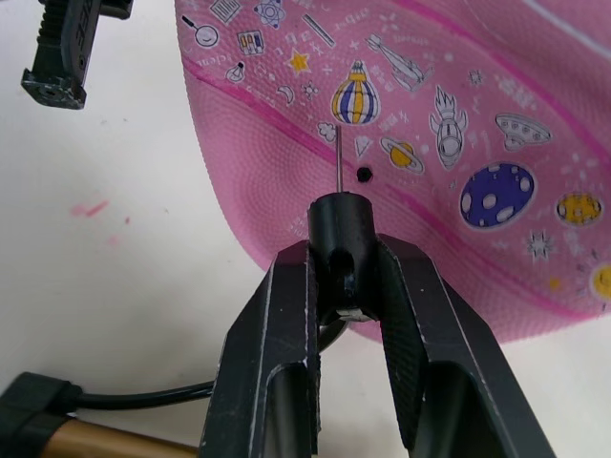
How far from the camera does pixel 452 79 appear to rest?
12.8cm

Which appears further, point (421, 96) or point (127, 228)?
point (127, 228)

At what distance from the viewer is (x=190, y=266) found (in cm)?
21.9

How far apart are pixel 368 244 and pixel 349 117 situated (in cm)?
7.4

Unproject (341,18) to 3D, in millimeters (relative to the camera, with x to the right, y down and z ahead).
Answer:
(13, -75, 134)

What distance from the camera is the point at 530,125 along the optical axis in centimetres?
11.4

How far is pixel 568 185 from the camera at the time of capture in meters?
0.107

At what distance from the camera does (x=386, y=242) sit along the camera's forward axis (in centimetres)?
9.2

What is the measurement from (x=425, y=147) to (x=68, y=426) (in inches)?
7.98

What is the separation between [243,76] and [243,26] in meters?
0.017

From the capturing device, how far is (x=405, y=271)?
7.7 cm

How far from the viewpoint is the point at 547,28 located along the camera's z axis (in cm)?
9.2

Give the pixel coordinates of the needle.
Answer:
(338, 158)

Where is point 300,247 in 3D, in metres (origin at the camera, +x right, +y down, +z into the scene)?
(-0.001, 0.005, 0.095)

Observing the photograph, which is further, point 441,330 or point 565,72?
point 565,72

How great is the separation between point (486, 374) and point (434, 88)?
0.106 m

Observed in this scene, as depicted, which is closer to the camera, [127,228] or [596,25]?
[596,25]

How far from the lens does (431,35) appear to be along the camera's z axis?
124 millimetres
